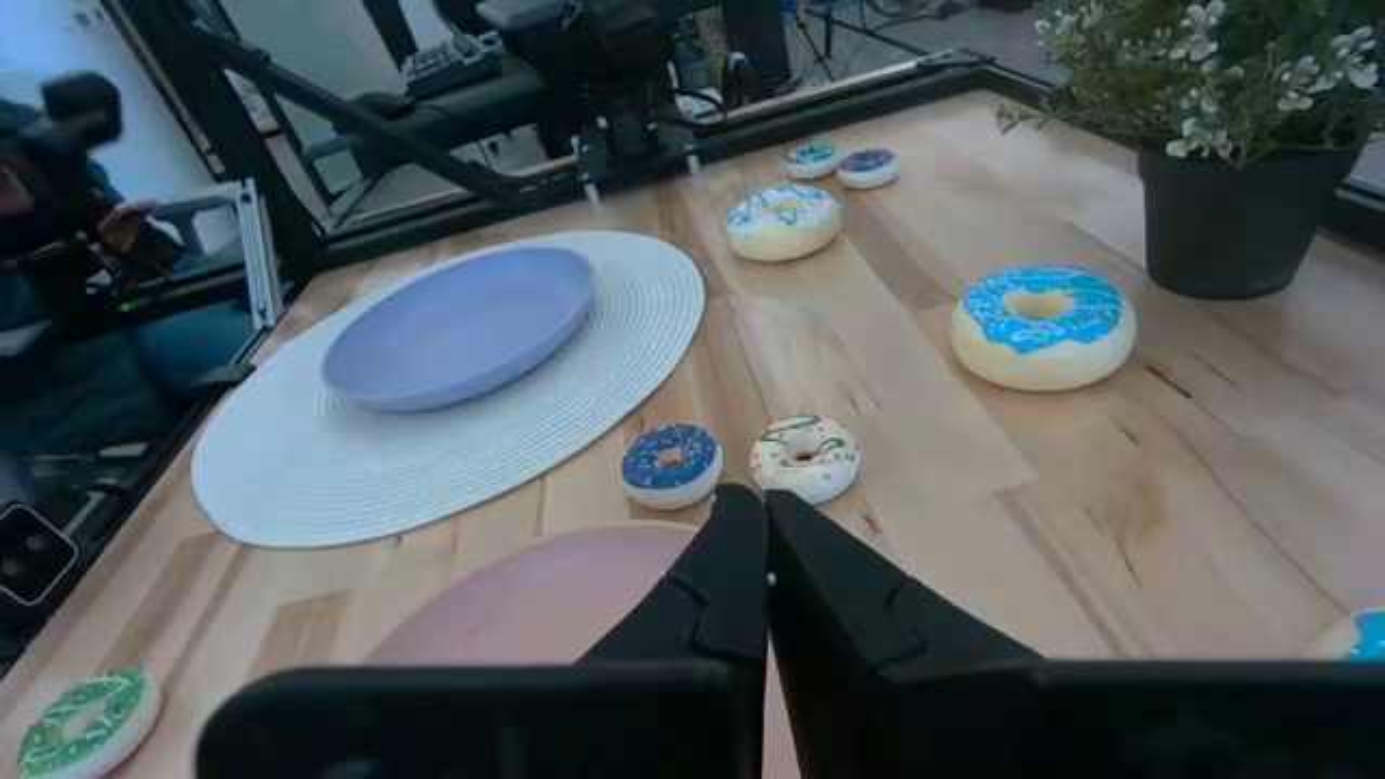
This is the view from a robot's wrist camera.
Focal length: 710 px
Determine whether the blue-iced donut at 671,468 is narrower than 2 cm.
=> No
